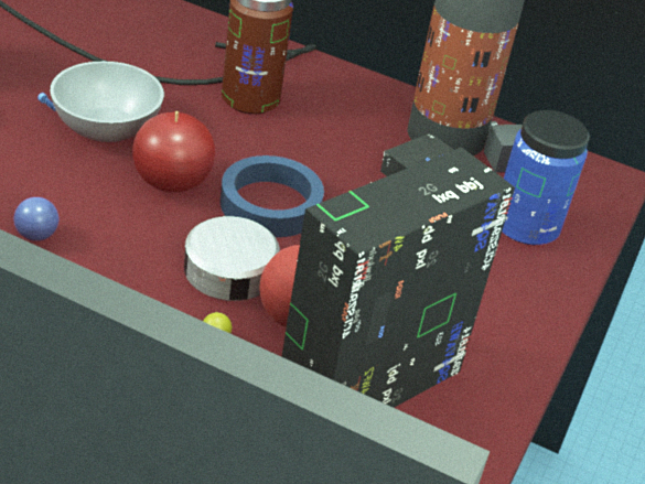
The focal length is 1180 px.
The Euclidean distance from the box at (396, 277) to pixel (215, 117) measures 0.48 metres.
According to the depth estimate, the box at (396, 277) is 0.86 metres from the camera.
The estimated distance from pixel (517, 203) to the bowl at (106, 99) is 0.45 metres.
